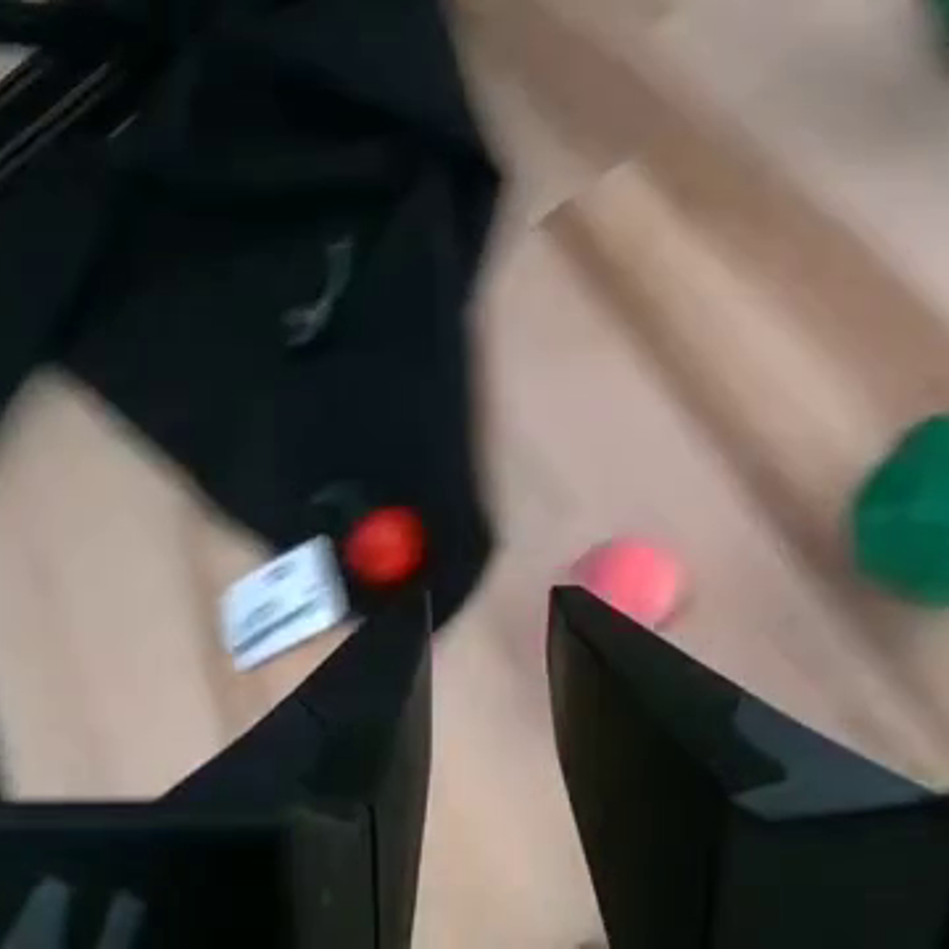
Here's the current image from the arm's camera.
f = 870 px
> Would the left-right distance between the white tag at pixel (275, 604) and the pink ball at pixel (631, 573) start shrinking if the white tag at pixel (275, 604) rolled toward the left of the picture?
No
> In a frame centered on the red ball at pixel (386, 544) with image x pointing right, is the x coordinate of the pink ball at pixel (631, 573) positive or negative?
Positive
